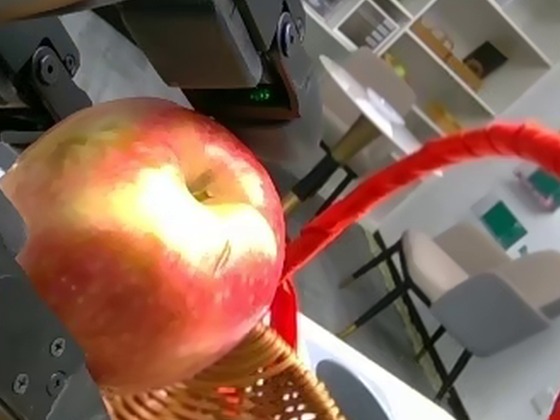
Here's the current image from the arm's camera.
How far is the spot at pixel (x=320, y=371) from me, looking through this camera? (Unit: cm) Just the number.
52
Which has the larger depth value, the spot at pixel (x=272, y=60) or the spot at pixel (x=552, y=234)?
spot at pixel (x=552, y=234)
The spot at pixel (x=395, y=330) closer than the spot at pixel (x=490, y=74)? (Y/N)
Y
Work out how far the spot at pixel (x=509, y=74) is from the camera's viewpoint. (Unit: cm) Just the number.
397
distance from camera to the spot at pixel (x=393, y=28)? (Unit: cm) Just the number.
357
